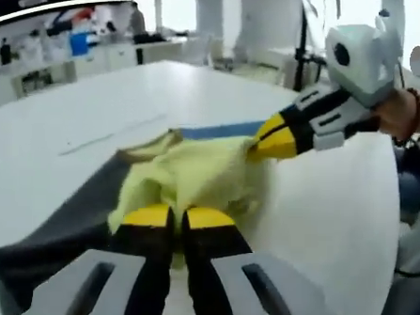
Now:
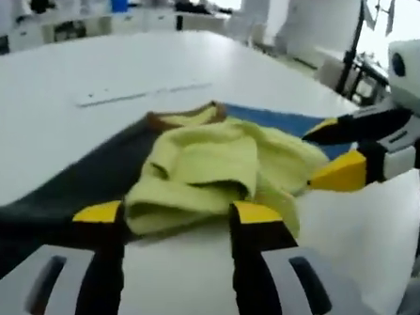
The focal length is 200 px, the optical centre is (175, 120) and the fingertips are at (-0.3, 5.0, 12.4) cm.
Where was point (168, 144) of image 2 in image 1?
[138, 173]
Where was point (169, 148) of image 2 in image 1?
[139, 176]
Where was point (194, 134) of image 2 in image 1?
[158, 161]
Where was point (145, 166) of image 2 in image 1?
[121, 195]
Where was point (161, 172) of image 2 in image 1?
[136, 198]
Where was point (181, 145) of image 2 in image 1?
[149, 172]
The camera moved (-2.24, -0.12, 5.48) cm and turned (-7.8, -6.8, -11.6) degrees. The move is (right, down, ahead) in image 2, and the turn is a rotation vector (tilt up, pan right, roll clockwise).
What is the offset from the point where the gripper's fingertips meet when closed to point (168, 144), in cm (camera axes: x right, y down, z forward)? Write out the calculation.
Match in image 1: (138, 173)
Lens distortion: too large to triangulate
Depth ≈ 20.7 cm
Right of the camera = (x - centre x) · depth / focal length = (168 - 175) · 20.7 / 200 = -0.7 cm
Down from the camera = (y - centre y) · depth / focal length = (144 - 120) · 20.7 / 200 = 2.5 cm
From the fingertips = (right, down, depth) - fingertips = (-0.7, 2.5, 20.7) - (-0.3, 5.0, 12.4) = (-0.4, -2.5, 8.3) cm
Would the fingertips close on that exact spot? no
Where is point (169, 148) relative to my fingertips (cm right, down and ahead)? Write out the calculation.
Match in image 1: (139, 176)
Lens distortion: too large to triangulate
Depth ≈ 20.7 cm
Right of the camera = (x - centre x) · depth / focal length = (169 - 175) · 20.7 / 200 = -0.6 cm
Down from the camera = (y - centre y) · depth / focal length = (148 - 120) · 20.7 / 200 = 2.9 cm
From the fingertips = (right, down, depth) - fingertips = (-0.6, 2.9, 20.7) - (-0.3, 5.0, 12.4) = (-0.3, -2.1, 8.3) cm
Would the fingertips close on that exact spot? no
